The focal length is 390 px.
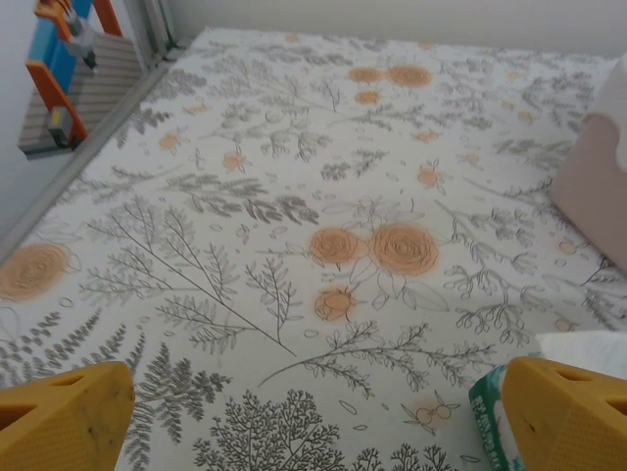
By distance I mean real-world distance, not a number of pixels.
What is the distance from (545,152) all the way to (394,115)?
0.116m

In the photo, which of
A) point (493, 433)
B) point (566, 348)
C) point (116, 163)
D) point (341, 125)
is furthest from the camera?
point (341, 125)

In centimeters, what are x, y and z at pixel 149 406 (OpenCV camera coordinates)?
(-7.2, 7.7, 17.3)

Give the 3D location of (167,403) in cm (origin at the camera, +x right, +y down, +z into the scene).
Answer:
(-6.5, 7.6, 17.4)

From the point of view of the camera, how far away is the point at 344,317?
0.201 meters

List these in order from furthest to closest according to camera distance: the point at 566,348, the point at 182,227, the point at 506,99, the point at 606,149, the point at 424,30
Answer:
the point at 424,30 > the point at 506,99 > the point at 182,227 > the point at 606,149 > the point at 566,348

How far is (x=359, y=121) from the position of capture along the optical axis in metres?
0.311

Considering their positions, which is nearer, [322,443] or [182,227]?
[322,443]

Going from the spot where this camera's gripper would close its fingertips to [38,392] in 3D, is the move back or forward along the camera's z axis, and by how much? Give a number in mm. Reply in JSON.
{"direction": "back", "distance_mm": 18}

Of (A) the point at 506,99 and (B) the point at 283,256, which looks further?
(A) the point at 506,99

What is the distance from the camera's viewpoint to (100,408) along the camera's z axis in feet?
0.270

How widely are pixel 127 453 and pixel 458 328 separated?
0.163 m

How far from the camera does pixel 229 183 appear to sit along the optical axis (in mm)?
267

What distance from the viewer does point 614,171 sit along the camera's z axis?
19.5 cm

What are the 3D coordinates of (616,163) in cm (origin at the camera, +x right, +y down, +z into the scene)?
(15.5, -3.6, 19.3)

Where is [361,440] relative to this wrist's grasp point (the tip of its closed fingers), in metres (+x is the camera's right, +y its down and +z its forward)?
(0.020, 0.052, 0.070)

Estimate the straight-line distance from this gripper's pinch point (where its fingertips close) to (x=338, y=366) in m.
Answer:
0.095

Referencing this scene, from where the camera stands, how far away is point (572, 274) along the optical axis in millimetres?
216

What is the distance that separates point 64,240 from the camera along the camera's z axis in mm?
236

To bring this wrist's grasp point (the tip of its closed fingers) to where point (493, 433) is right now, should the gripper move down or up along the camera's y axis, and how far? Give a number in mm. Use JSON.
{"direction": "down", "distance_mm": 40}

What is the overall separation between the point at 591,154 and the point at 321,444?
202mm

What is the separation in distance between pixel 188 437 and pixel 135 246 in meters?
0.117

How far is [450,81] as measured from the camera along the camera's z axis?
347mm

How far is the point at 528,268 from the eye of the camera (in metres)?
0.218

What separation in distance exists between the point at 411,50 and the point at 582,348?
0.347m

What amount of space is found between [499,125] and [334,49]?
18.1 centimetres

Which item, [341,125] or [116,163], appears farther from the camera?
[341,125]
